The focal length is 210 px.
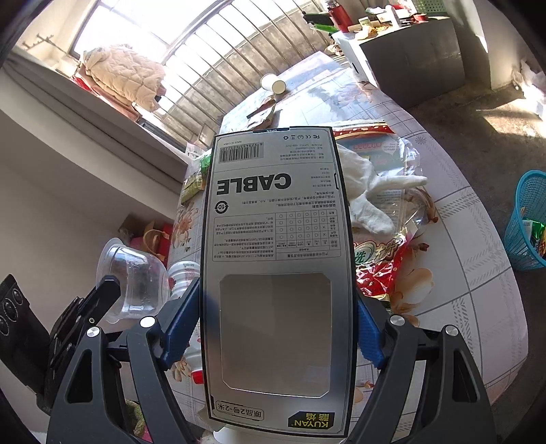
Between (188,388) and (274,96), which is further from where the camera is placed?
(274,96)

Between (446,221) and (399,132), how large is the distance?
5.49 inches

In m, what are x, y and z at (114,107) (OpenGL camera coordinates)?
(-0.865, 0.654, -0.781)

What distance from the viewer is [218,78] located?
1696 mm

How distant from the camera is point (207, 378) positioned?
0.284 ft

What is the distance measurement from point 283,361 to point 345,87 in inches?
17.49

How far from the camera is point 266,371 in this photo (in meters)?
0.082

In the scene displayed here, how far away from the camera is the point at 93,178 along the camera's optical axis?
2.832 ft

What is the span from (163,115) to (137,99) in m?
0.796

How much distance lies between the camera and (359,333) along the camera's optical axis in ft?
0.264

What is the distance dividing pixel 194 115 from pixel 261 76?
0.871 metres

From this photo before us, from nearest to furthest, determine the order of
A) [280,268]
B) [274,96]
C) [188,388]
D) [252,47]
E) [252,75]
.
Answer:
1. [280,268]
2. [188,388]
3. [274,96]
4. [252,47]
5. [252,75]

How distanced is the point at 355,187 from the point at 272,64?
6.843 feet

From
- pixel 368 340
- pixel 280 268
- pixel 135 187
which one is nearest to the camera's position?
pixel 368 340

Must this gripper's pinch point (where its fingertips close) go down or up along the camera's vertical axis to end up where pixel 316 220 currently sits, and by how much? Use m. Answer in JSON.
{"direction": "up", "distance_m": 0.039}

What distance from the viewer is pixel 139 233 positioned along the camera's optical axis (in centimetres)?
124.8

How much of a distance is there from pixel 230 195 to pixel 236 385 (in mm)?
101

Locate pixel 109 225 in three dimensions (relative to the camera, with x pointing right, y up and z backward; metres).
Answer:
(-1.206, 0.004, -1.224)

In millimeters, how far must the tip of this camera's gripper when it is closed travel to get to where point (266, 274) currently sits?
36

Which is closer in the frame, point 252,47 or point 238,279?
point 238,279

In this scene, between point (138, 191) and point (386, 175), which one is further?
point (138, 191)

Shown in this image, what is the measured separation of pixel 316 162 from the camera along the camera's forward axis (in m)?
0.110

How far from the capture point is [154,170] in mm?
1210

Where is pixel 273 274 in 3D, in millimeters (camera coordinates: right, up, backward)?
(1, -23, -95)

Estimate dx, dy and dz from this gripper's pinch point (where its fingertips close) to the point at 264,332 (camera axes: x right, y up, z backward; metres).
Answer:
(-0.004, -0.013, 0.041)

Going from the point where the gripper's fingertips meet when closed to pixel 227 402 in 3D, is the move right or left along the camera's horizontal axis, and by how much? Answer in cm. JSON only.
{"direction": "left", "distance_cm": 2.4}

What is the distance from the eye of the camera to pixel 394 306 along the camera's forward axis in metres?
0.156
